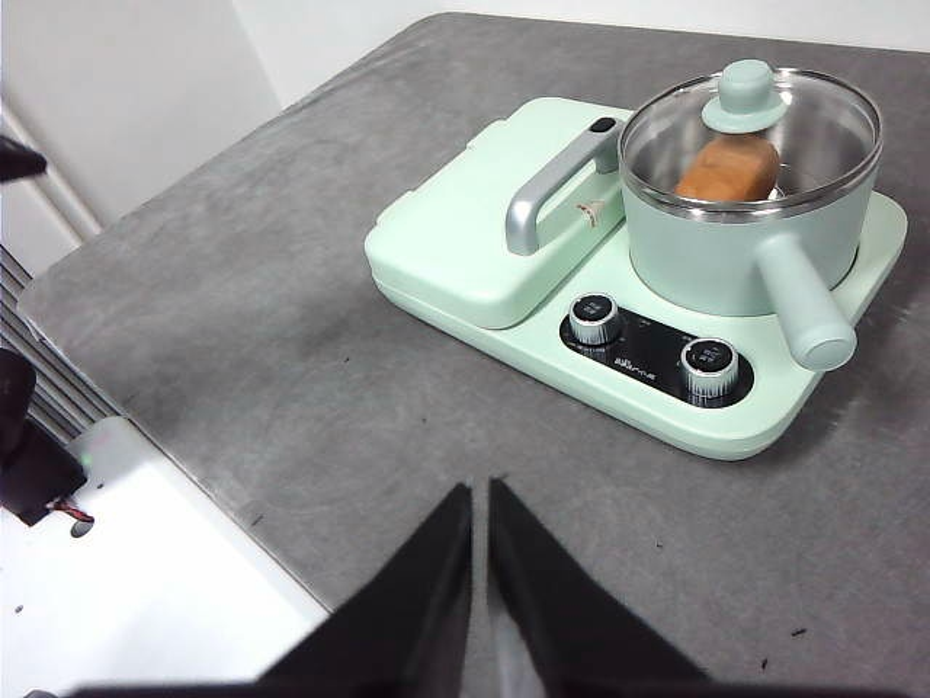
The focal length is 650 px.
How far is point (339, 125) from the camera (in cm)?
89.4
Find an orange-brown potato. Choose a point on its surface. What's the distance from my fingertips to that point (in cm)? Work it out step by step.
Where the fingertips would meet: pixel (481, 504), depth: about 12.3 cm
Orange-brown potato: pixel (734, 167), depth: about 41.2 cm
Forward = object depth - fingertip depth = 41.2 - 12.3 = 28.9 cm
Right of the fingertips: about 16.0 cm
Down from the fingertips: about -14.2 cm
Total distance = sqrt(forward^2 + right^2 + down^2) = sqrt(28.9^2 + 16.0^2 + (-14.2)^2) = 36.0 cm
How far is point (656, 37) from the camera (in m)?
0.848
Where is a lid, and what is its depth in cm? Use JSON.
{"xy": [821, 124], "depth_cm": 43.2}
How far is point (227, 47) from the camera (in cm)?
148.6
